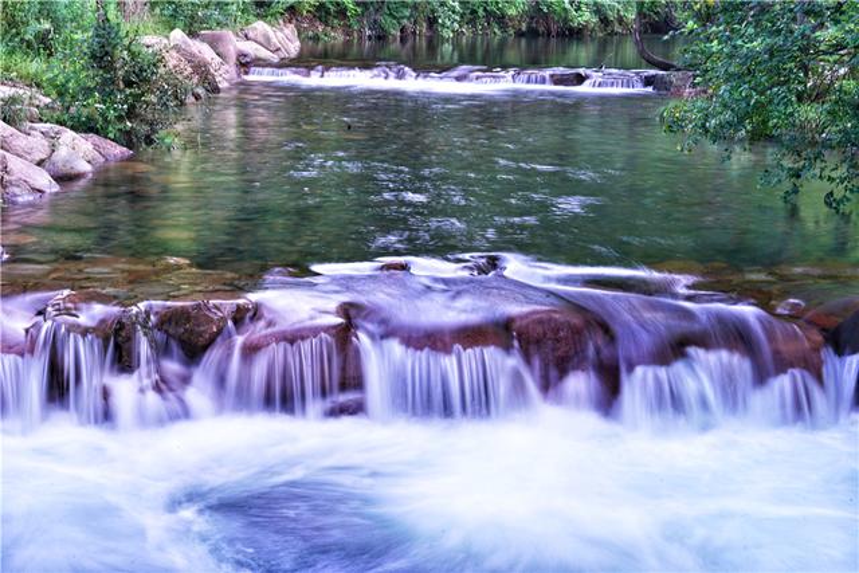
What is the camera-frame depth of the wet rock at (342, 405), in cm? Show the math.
Edges: (324, 410), (365, 407)
Actual size across the view: about 30.1 cm
Size in the image = sqrt((365 - 324)^2 + (410 - 407)^2) = 41 px
Focal length: about 1030 px
Depth = focal length * actual size / size in the image = 1030 * 30.1 / 41 = 756.2 cm
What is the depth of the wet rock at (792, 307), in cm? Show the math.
Edges: (775, 307), (805, 309)
Actual size across the view: about 23.3 cm
Size in the image = sqrt((805 - 775)^2 + (309 - 307)^2) = 30 px
Depth = focal length * actual size / size in the image = 1030 * 23.3 / 30 = 800.0 cm
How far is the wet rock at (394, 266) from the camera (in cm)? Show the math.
Edges: (379, 267), (409, 267)
Actual size across the view: about 26.5 cm
Size in the image = 409 - 379 = 30 px
Depth = focal length * actual size / size in the image = 1030 * 26.5 / 30 = 909.8 cm
